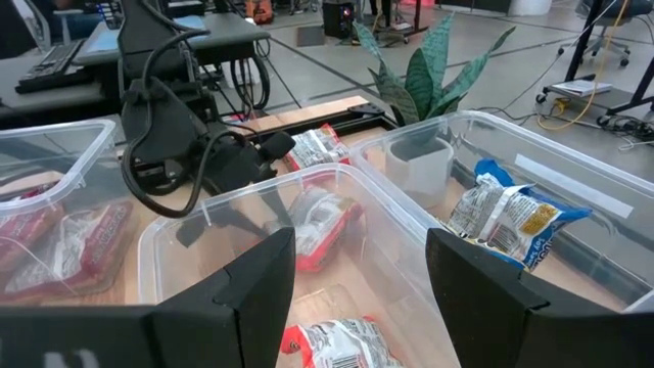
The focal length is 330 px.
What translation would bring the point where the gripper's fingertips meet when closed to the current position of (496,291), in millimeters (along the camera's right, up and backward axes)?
(23, -4, 41)

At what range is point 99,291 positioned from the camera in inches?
15.32

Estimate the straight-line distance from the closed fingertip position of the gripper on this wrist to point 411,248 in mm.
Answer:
167

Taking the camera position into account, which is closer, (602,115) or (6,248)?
(6,248)

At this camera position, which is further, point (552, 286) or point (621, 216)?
point (621, 216)

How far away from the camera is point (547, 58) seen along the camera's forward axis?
3.585 meters

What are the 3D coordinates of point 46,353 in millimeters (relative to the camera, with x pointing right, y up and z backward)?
(-30, -18, -34)

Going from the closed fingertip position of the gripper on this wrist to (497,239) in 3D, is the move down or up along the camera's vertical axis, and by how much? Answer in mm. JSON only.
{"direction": "down", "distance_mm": 38}

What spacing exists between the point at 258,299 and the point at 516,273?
57 mm

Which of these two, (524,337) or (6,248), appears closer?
(524,337)

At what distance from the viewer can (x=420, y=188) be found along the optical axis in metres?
0.421

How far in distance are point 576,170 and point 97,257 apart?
1.699ft

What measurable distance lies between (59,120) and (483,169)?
0.880m

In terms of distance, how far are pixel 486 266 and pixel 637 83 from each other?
3581 millimetres

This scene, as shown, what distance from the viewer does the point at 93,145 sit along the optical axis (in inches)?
14.56

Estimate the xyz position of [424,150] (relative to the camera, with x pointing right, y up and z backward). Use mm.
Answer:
(111, 41, -399)

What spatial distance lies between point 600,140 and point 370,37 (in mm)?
2462

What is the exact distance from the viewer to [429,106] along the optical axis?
41.9cm

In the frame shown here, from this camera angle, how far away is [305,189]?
32.1cm

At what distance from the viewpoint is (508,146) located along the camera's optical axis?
0.369m

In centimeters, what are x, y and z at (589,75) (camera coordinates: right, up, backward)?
(215.4, 91.9, -275.5)

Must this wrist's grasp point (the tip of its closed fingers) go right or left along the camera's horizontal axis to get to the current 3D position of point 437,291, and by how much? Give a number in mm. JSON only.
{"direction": "right", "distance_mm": 20}

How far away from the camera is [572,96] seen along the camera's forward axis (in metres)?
2.423

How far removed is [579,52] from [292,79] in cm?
250.2

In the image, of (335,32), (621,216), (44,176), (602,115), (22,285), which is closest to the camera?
(621,216)

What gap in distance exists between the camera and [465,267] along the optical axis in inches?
3.15

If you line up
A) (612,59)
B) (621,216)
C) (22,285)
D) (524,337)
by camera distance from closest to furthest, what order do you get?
(524,337) < (621,216) < (22,285) < (612,59)
